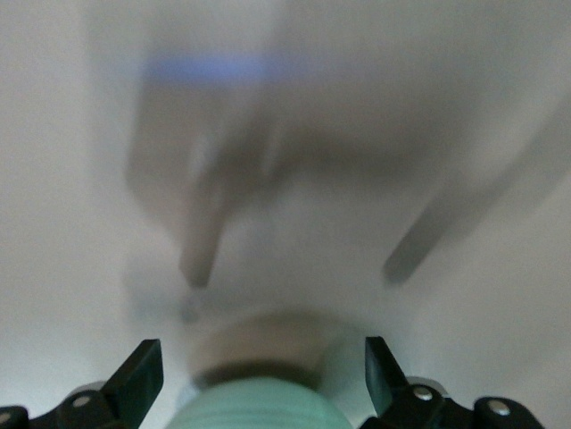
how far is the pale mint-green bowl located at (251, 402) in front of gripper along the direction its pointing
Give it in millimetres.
14 millimetres
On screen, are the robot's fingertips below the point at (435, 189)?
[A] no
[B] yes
[B] yes
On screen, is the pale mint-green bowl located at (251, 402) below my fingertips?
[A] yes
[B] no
[A] yes
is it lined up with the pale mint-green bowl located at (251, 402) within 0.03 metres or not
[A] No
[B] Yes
[A] No
